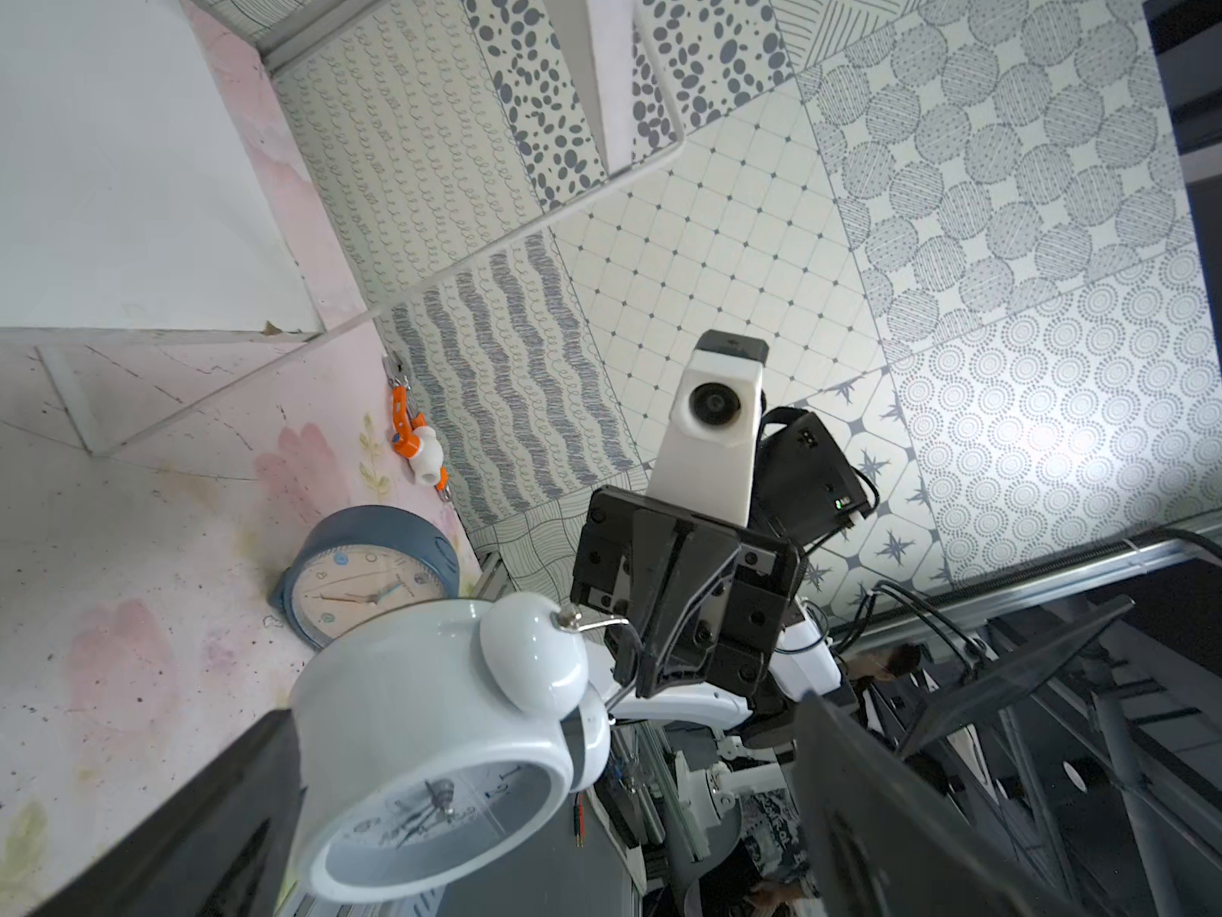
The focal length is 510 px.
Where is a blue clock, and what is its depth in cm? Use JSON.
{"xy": [374, 562], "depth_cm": 36.9}
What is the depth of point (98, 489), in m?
0.296
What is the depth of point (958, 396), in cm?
66.5
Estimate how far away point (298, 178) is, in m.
0.637
